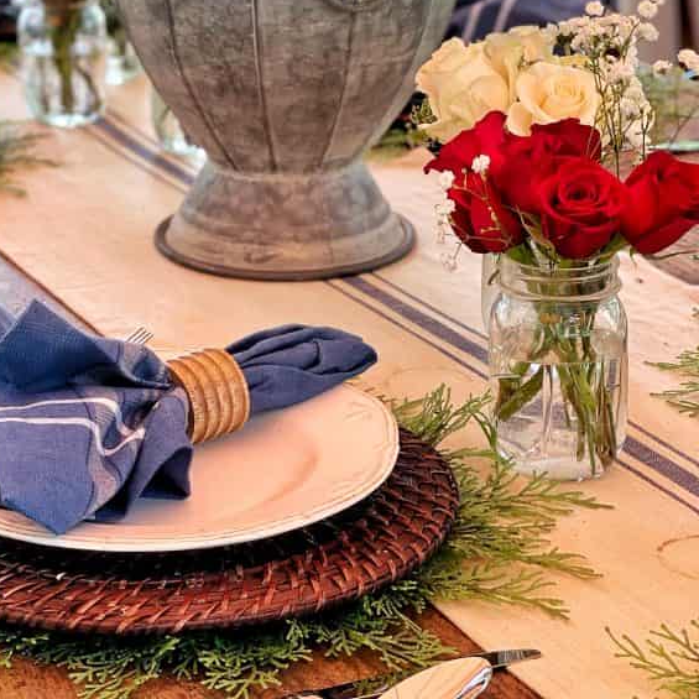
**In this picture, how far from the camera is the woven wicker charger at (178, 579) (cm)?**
Somewhere near 143 cm.

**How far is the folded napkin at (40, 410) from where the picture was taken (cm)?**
About 152 cm.

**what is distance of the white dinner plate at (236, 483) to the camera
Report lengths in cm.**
The depth is 153 cm.

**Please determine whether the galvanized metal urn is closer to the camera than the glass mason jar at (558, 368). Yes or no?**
no

